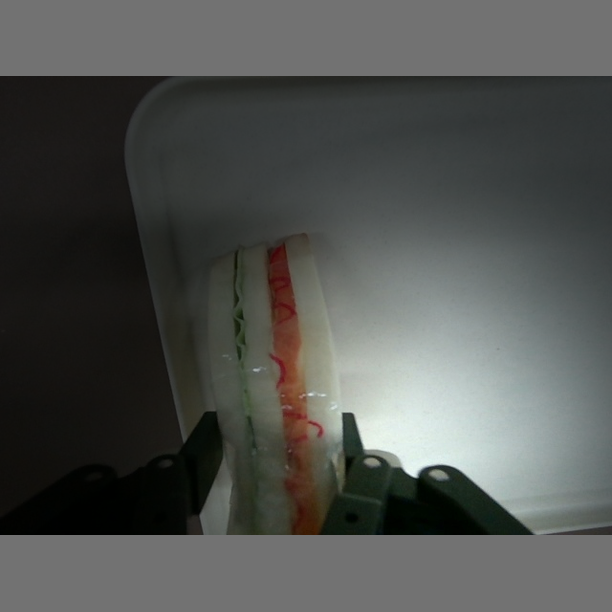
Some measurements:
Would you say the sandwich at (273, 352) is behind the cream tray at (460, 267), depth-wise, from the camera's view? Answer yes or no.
No.
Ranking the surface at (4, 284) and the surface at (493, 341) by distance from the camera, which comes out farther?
Looks like the surface at (493, 341).
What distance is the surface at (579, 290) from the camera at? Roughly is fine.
Close to 20 centimeters.
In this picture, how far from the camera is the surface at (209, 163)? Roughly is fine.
16 centimeters from the camera.
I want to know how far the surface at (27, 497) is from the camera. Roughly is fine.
About 21 centimeters from the camera.
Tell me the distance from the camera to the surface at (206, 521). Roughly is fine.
22 centimeters.
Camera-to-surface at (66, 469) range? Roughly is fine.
Somewhere near 21 centimeters.
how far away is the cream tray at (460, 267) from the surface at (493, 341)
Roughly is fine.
I'd say 5 centimeters.
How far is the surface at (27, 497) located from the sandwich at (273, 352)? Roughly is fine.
Just about 19 centimeters.
